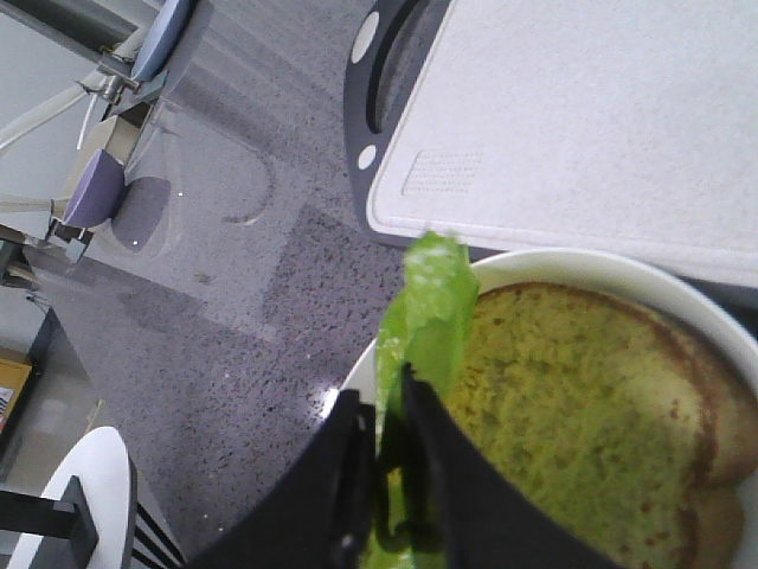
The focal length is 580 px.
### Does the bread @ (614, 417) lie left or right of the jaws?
From what I can see, right.

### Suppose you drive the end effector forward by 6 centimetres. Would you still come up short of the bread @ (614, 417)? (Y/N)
N

